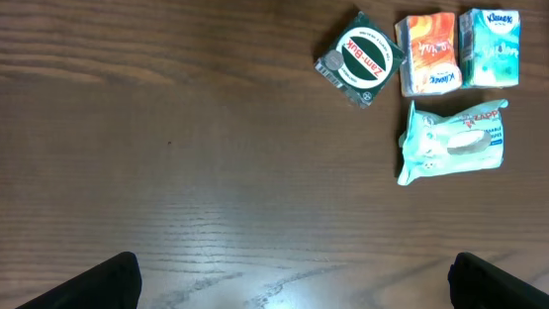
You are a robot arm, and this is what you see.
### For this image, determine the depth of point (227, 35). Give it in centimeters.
30.3 cm

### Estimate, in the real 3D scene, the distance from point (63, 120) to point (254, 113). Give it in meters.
0.169 m

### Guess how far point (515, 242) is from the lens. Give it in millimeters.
345 mm

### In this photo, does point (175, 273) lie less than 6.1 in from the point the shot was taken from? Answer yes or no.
no

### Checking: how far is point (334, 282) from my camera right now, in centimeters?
32.6 cm

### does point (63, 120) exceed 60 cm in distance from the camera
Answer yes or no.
no

